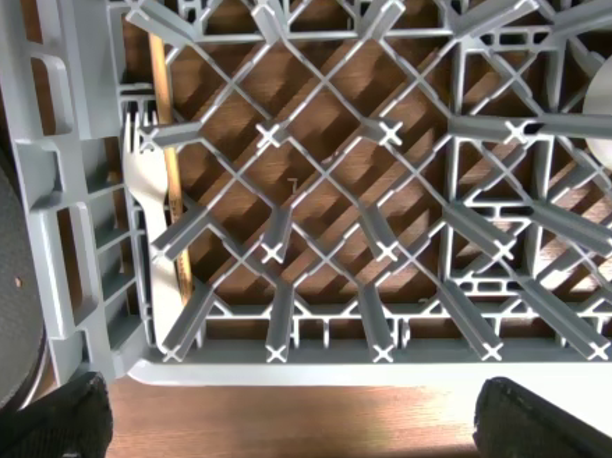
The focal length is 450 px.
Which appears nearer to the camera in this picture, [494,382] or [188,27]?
[494,382]

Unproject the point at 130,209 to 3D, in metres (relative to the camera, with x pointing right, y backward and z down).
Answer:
(-0.111, -0.284, -0.012)

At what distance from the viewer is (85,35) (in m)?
0.235

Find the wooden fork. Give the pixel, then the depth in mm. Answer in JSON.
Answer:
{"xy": [149, 178], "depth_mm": 272}

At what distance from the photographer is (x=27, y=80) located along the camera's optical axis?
0.191 metres

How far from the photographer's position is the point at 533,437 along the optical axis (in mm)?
75

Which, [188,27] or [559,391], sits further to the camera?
[559,391]

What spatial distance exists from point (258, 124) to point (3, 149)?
0.564ft

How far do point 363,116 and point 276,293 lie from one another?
4.87 inches

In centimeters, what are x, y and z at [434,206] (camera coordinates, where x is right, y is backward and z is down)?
(8.3, -29.7, -1.4)

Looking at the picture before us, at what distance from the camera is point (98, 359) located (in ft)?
0.824

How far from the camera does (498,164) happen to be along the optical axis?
26.9 centimetres

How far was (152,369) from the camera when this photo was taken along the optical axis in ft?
0.978

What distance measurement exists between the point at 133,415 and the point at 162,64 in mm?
263

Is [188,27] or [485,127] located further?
[188,27]

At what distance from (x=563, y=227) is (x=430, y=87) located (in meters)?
0.106

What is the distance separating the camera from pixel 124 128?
0.271 meters

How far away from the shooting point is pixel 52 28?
214 millimetres
